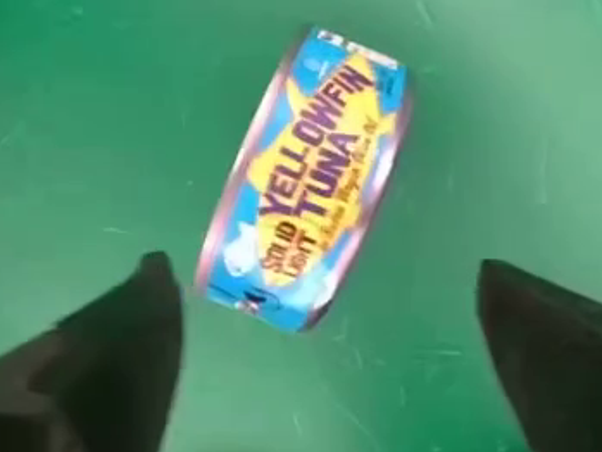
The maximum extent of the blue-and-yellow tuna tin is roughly 68mm.
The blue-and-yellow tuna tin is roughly 33mm across.
